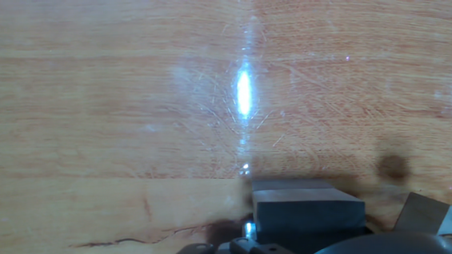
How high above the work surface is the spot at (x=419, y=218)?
32 millimeters
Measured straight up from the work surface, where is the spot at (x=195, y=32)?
0 millimeters
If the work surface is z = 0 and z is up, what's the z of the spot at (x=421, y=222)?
37 millimeters
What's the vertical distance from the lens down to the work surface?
310 millimeters
